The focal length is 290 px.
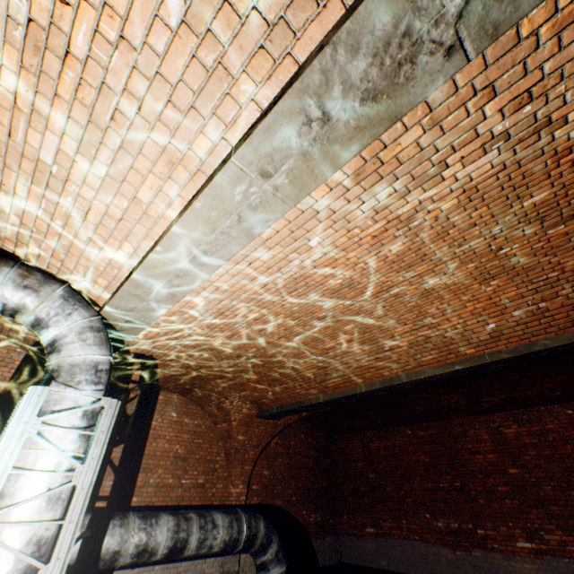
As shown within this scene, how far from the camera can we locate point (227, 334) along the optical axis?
4.83 m

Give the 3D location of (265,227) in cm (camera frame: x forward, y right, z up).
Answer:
(232, -17, 48)

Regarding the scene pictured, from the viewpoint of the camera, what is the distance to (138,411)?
720cm

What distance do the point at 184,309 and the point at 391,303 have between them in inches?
113

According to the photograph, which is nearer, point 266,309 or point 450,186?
point 450,186

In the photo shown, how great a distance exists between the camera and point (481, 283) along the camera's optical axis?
12.1 feet

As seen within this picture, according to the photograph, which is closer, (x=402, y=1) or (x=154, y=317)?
(x=402, y=1)

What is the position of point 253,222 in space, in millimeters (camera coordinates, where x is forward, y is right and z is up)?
(2283, -268, 510)

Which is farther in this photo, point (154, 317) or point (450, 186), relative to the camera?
point (154, 317)

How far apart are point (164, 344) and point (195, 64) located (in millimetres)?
4260

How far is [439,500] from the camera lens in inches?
328

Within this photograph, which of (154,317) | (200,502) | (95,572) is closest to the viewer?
(154,317)

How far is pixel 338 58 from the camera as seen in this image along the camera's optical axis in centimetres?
142

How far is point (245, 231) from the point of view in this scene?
236 centimetres

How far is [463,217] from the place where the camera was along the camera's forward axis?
280 centimetres

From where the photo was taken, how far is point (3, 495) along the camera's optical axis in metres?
2.35

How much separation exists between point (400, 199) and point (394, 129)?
29.0 inches

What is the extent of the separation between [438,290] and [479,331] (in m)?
1.24

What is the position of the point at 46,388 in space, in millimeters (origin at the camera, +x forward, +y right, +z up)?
(2676, -2245, -949)

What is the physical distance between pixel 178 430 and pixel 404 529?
7.38m

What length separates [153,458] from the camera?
700 cm

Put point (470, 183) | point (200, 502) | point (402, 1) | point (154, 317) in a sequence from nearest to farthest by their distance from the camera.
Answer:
1. point (402, 1)
2. point (470, 183)
3. point (154, 317)
4. point (200, 502)

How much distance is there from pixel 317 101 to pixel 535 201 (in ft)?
7.94
